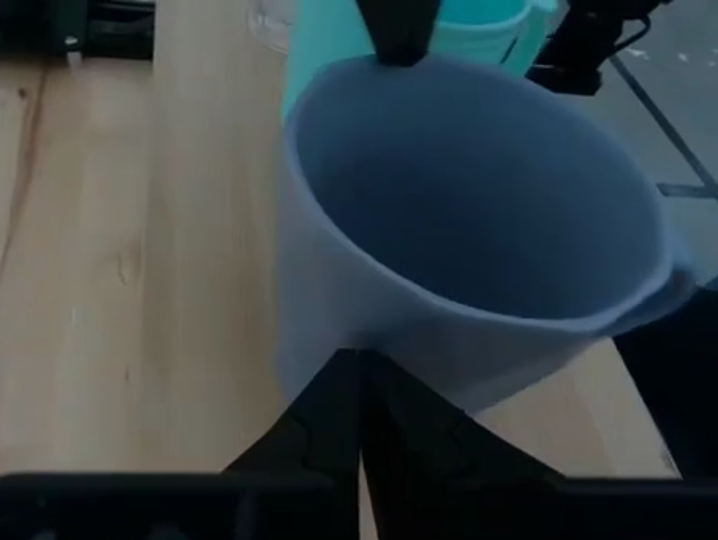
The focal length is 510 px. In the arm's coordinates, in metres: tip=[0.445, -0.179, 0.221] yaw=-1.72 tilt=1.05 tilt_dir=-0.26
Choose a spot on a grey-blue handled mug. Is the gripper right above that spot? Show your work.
Grey-blue handled mug: at (479, 252)
Where the gripper would land: (364, 380)
Error right in the image: about 0.043 m
Error up in the image: about 0.055 m
Image right, in the arm's axes = (cos(yaw), sin(yaw)) = (cos(-1.72), sin(-1.72)) = (-0.149, -0.989)
Image up, in the arm's axes = (-sin(yaw), cos(yaw)) = (0.989, -0.149)
Move = error right * image right + error up * image up = 0.043 * (-0.149, -0.989) + 0.055 * (0.989, -0.149) = (0.048, -0.051) m
Goal = tip + move = (0.445, -0.179) + (0.048, -0.051) = (0.493, -0.230) m
Distance to move = sqrt(0.048^2 + (-0.051)^2) = 0.070 m
Lined up (within 0.02 m)? 0.070 >= 0.02, so no
